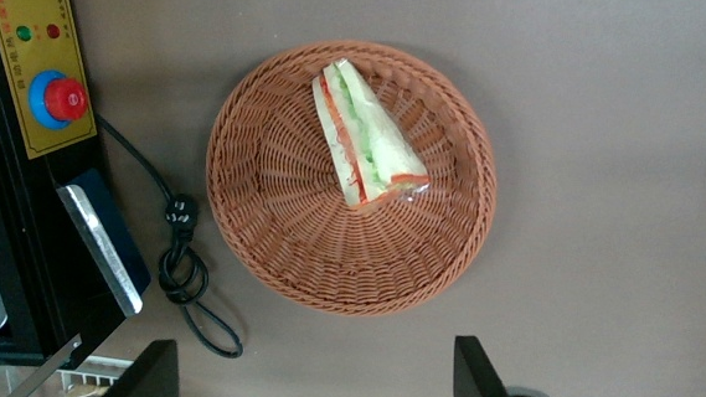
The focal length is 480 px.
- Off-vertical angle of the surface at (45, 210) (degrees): 5
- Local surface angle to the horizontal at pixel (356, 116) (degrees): 41
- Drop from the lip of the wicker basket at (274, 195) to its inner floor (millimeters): 45
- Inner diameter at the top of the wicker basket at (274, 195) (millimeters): 270
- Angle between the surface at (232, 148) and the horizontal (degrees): 56
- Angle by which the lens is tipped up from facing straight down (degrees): 24
